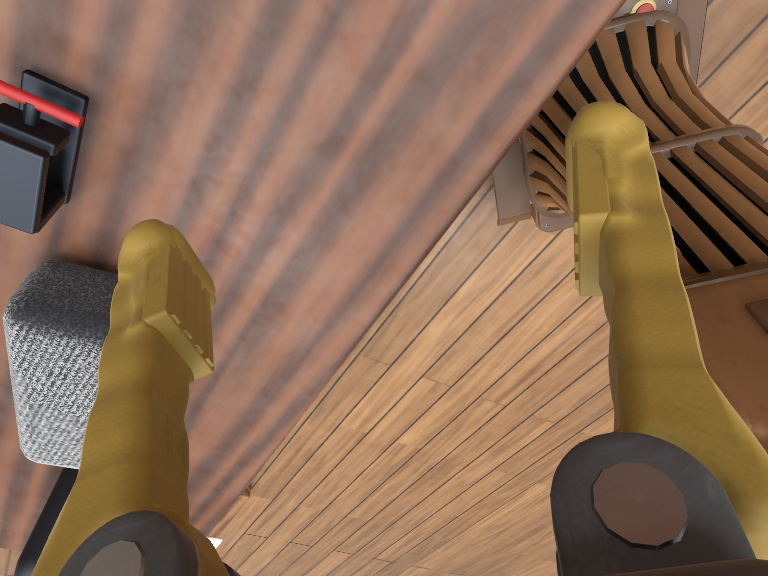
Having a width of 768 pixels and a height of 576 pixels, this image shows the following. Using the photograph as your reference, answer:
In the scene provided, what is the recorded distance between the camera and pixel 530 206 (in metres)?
1.277

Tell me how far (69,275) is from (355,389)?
153.0cm

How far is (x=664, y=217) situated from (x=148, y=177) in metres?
0.496

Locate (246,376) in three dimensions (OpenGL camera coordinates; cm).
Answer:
(-19.1, -12.3, -68.9)

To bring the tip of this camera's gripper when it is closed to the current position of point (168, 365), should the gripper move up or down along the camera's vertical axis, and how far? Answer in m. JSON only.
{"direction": "down", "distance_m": 0.038}

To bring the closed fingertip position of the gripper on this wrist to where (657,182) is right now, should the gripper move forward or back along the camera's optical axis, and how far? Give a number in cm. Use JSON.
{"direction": "back", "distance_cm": 3.8}

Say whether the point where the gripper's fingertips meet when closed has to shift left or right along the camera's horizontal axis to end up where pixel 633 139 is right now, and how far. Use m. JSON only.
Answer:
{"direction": "right", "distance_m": 0.056}

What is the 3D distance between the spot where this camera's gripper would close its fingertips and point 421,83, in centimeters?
34.1

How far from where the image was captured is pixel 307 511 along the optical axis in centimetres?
265.3

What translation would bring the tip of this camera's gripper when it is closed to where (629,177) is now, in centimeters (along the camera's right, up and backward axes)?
(5.2, 0.1, 3.6)

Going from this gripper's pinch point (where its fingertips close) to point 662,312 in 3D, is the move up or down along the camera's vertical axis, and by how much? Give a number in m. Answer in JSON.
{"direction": "down", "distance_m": 0.025}

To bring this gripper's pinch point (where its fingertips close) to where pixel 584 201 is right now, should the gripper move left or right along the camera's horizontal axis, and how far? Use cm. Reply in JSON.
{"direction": "right", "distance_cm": 4.2}

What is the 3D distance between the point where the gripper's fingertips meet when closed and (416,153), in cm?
36.2

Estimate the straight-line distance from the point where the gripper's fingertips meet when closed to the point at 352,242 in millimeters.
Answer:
413

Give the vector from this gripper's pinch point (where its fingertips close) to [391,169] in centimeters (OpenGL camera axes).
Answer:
(1.1, 9.5, -35.4)

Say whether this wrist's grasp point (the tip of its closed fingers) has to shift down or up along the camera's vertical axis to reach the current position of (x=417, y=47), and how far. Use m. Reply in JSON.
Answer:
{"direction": "up", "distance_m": 0.180}

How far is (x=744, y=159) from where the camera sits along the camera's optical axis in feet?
2.298

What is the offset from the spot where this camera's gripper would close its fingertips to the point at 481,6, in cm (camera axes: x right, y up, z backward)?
(8.1, 20.4, -26.2)

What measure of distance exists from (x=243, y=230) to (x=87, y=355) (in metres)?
0.201

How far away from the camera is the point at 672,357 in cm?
6.8
